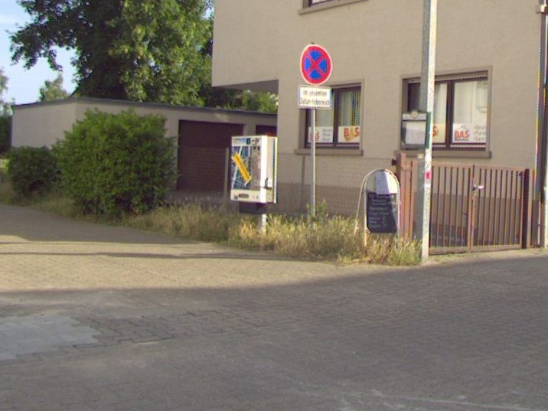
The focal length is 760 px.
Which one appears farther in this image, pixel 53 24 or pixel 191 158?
pixel 53 24

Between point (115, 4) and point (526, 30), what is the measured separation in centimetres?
2324

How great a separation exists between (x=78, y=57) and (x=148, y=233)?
2155 centimetres

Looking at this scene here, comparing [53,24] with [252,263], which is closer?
[252,263]

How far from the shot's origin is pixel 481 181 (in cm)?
1342

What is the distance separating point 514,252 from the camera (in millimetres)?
11524

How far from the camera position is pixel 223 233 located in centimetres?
1281

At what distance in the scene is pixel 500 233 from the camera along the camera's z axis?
1301 cm

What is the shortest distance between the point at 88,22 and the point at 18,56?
341 centimetres

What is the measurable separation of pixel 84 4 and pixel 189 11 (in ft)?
14.3

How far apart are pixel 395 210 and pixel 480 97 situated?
14.6 ft

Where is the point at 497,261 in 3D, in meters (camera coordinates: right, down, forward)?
(3.15, 0.76, 10.54)

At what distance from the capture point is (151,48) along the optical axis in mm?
29778

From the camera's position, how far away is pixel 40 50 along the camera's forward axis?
3413 cm

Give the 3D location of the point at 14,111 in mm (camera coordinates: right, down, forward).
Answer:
(-8631, -3055, 26264)

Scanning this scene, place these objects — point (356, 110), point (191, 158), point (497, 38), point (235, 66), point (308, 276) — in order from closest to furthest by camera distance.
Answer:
point (308, 276) → point (497, 38) → point (356, 110) → point (235, 66) → point (191, 158)

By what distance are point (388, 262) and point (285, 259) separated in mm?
1396

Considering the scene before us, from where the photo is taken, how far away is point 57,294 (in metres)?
7.94

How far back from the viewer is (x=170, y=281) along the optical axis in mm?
8698

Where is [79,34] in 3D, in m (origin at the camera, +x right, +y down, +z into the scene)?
(-7.96, -6.83, 31.99)

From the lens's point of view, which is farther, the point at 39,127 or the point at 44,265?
the point at 39,127

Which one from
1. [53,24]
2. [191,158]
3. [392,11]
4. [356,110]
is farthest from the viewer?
[53,24]

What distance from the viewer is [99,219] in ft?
52.1
